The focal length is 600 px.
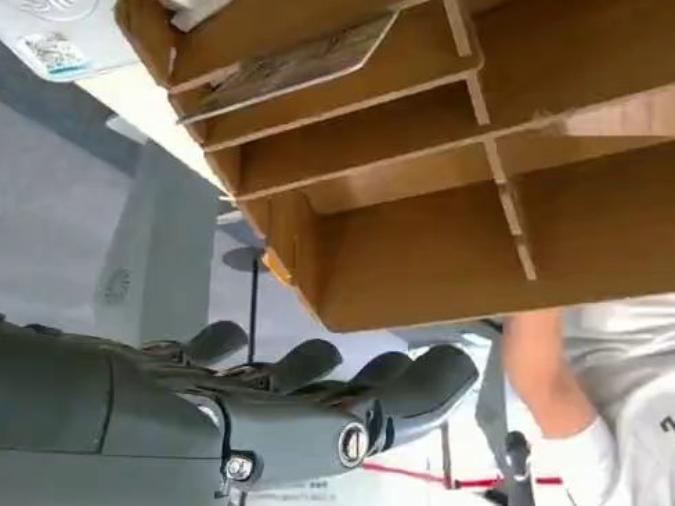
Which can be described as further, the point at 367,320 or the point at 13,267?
the point at 13,267

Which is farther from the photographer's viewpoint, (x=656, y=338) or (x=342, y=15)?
(x=656, y=338)

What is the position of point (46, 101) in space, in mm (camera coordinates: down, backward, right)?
(-411, -1543, -790)

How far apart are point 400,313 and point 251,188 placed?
86 millimetres

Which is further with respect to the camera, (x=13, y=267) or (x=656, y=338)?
(x=13, y=267)

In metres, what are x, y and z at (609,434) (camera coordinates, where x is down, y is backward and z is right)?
(0.272, -0.944, 0.405)

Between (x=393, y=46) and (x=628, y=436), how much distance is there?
2.986 ft

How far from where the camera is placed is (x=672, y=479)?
90.6 cm

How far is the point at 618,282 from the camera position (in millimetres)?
234

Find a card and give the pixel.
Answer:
(288, 67)

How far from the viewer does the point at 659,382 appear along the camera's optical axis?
3.030 ft

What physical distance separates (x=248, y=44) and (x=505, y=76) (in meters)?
0.085

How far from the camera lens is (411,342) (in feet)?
12.557

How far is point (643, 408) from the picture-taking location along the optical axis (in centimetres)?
92.8

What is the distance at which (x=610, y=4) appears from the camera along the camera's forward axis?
19.2cm

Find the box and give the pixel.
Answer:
[587, 98]

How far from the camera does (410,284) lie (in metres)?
0.269

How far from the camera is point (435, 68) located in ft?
0.607

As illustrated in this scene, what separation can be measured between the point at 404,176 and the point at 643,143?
96 mm
